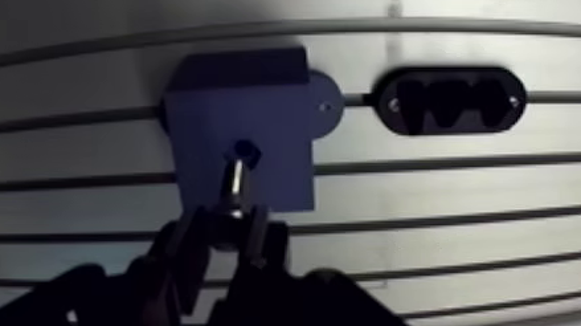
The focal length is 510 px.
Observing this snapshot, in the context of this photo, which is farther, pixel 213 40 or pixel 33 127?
pixel 33 127

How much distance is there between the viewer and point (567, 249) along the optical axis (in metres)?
0.388

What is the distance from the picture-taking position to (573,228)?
0.378 metres

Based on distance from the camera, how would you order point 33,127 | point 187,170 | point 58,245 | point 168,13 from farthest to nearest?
point 58,245 → point 33,127 → point 168,13 → point 187,170

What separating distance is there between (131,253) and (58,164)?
3.62 inches

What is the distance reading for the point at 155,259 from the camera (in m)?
0.136

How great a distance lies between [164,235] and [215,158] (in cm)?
10.8

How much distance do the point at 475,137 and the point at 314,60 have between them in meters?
0.126

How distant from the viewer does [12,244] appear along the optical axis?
38.3 centimetres

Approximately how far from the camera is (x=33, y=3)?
0.291 meters

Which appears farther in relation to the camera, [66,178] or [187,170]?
[66,178]

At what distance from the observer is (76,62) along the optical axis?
0.312 metres

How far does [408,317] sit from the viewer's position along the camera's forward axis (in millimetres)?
424

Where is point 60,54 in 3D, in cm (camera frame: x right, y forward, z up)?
(-15.6, 31.3, 7.3)

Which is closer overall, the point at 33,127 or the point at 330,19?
the point at 330,19

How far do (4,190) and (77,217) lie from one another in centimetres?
6.7

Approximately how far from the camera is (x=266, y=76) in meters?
0.263

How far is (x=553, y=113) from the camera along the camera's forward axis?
1.080 feet

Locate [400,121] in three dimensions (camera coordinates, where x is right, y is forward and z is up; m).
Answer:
(0.071, 0.322, 0.027)

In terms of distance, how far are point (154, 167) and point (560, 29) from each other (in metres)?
0.299

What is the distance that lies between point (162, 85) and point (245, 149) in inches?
3.55

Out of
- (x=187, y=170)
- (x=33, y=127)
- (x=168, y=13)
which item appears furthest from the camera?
(x=33, y=127)

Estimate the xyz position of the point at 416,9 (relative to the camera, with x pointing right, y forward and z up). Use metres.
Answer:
(0.077, 0.297, 0.095)
